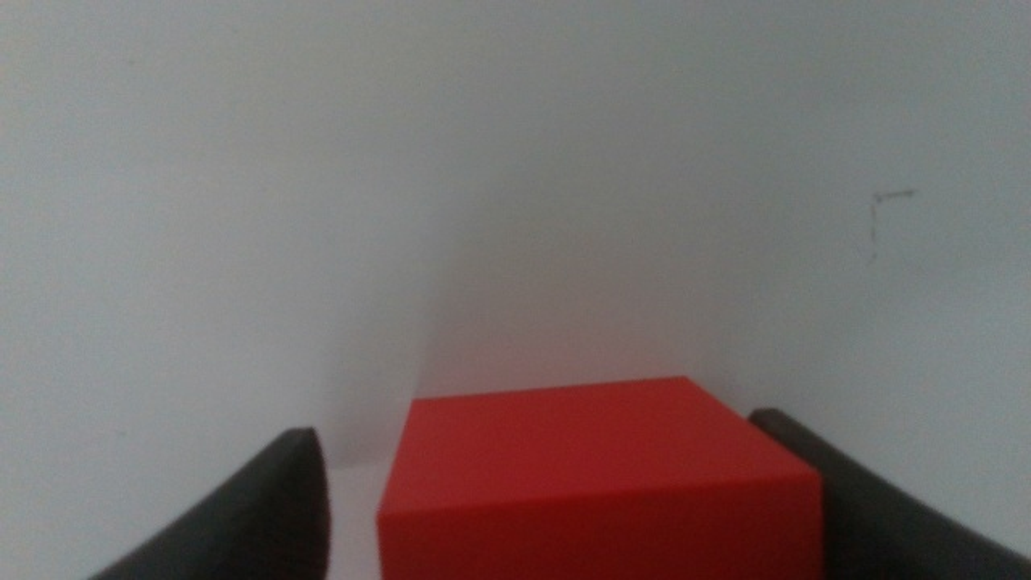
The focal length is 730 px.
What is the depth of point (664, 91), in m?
0.14
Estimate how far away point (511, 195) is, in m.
0.14
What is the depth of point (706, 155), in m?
0.15
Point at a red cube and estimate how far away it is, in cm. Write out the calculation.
Pixel: (595, 474)
Opposite edges: (390, 478), (819, 478)
Apparent size = 819 − 390 = 429 px
Actual size ≈ 5.6 cm
Depth = focal length × actual size / apparent size = 730 × 5.6 / 429 = 9.5 cm
